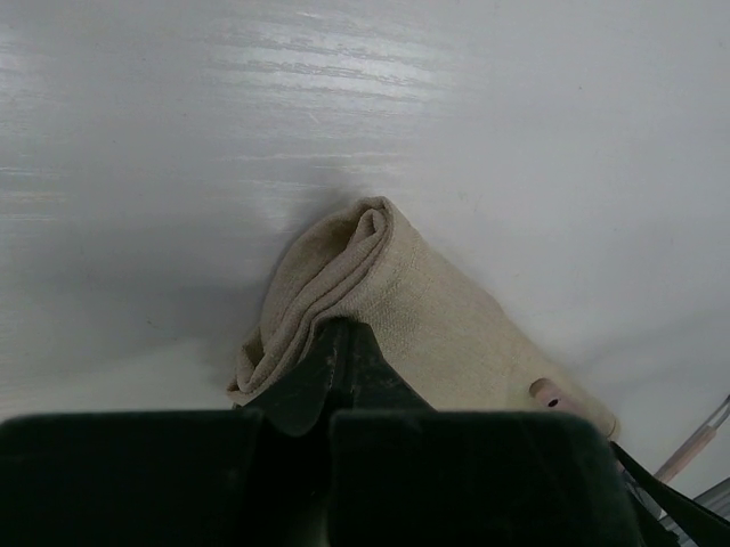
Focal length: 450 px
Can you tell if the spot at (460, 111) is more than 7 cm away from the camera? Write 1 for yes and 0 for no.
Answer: 1
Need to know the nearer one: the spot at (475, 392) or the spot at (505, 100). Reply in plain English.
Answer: The spot at (505, 100) is in front.
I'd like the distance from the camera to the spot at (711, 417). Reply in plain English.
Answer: 44 cm.
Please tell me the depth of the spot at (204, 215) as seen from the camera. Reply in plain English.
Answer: About 13 cm.
